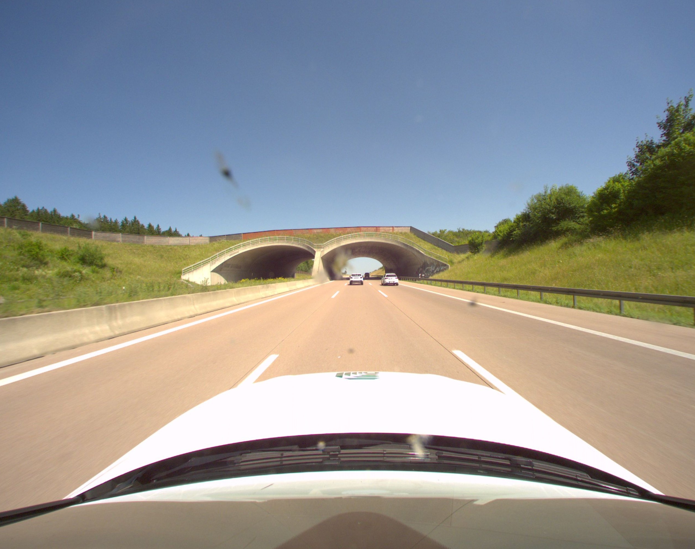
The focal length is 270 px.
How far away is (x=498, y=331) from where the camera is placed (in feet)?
21.9

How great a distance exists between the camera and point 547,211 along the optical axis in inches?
1009

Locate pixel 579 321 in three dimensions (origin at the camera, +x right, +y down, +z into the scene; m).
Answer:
(6.85, 1.37, 7.70)

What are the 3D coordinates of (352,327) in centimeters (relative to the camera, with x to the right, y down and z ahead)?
(15, 149, 758)

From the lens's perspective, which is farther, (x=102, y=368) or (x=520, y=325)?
(x=520, y=325)

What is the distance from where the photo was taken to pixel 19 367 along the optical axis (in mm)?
4791

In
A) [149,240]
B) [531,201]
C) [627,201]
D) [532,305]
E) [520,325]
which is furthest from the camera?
[149,240]

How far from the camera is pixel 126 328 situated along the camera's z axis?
7.30 metres

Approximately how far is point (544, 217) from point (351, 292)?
21.9 metres

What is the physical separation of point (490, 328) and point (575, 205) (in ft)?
84.0

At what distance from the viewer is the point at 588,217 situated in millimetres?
22288

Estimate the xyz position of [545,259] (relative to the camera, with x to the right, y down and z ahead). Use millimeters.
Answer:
(15918, -1187, 20983)

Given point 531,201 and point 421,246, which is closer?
point 531,201

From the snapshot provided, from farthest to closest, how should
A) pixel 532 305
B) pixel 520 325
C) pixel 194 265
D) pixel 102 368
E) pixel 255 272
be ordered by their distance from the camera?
pixel 255 272 → pixel 194 265 → pixel 532 305 → pixel 520 325 → pixel 102 368

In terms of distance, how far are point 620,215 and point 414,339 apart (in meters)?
23.5

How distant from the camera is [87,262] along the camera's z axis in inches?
1409

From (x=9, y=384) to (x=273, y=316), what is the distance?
6.23m

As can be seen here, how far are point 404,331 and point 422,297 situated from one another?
939 cm

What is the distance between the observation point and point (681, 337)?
228 inches

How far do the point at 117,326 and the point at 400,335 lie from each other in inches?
289

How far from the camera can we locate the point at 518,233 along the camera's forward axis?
30.9m

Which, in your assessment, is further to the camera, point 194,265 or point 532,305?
point 194,265

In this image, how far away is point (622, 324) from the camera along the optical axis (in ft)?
23.9
